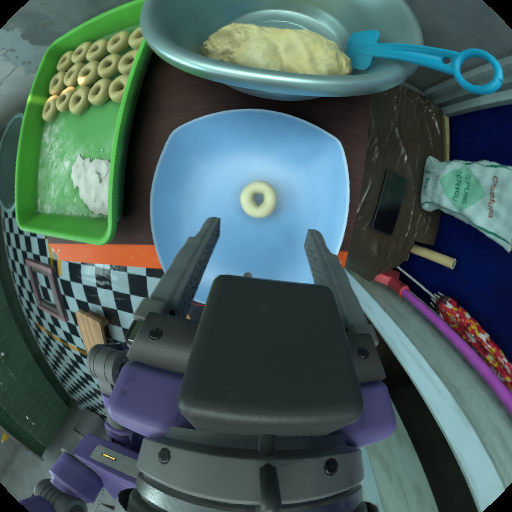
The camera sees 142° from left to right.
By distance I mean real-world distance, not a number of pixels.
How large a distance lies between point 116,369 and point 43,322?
1320 millimetres

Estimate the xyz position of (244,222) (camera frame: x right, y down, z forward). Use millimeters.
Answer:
(-15, -45, 271)

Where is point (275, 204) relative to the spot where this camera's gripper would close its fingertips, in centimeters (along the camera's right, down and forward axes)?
(1.8, -4.4, 8.3)

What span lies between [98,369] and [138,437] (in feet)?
0.848

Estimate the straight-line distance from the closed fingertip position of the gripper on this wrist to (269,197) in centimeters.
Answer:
9.4

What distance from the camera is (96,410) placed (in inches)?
47.82

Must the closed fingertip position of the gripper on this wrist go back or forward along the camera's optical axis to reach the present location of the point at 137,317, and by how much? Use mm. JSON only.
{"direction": "back", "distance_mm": 99}

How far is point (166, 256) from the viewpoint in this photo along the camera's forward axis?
268mm

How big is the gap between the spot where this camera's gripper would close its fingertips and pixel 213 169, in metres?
0.139

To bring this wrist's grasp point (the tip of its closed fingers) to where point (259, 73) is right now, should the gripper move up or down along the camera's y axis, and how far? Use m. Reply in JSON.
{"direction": "up", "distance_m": 0.108}

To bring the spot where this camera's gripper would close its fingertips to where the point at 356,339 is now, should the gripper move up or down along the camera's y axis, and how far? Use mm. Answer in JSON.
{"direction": "down", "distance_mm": 49}

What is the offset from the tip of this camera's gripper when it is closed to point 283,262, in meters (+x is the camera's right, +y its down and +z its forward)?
(0.032, 0.029, 0.119)

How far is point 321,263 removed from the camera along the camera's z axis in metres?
0.122

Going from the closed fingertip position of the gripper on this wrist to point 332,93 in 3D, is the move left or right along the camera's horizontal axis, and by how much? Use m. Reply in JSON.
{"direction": "right", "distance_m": 0.051}

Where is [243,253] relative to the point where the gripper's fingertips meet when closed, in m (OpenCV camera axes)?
(-0.023, 0.016, 0.117)

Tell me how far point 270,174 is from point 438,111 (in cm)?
58.1

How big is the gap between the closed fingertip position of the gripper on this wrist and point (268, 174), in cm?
12.0

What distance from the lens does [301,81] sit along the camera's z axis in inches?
4.17

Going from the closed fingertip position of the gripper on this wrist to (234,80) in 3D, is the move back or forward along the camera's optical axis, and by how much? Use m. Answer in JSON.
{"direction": "back", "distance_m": 0.057}

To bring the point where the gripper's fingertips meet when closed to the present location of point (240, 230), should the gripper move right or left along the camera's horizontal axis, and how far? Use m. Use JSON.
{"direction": "left", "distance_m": 0.027}
